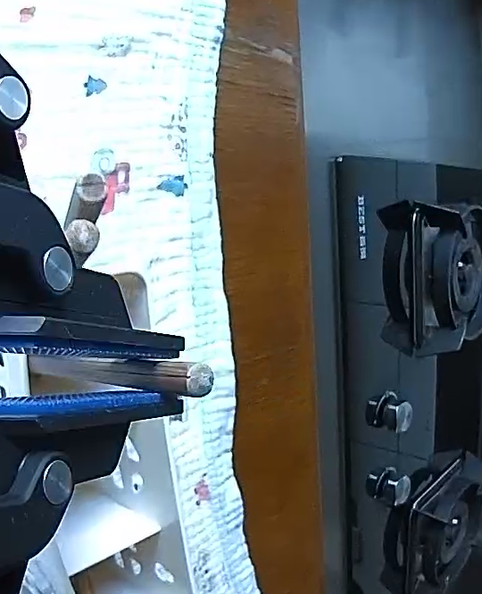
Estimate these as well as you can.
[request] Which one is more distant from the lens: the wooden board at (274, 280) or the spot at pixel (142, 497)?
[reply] wooden board at (274, 280)
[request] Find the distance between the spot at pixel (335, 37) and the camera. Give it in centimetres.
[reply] 54.9
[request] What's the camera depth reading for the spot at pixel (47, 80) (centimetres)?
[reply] 32.4
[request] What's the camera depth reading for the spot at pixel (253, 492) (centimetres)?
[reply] 49.7
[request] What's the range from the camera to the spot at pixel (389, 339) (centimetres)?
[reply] 67.4
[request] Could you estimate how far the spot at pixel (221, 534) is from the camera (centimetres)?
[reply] 46.1
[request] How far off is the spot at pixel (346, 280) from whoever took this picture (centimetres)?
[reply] 59.9
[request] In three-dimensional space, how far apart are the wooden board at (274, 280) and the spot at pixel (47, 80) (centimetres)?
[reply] 26.7
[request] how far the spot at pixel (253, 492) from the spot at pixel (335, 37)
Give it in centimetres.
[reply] 48.0
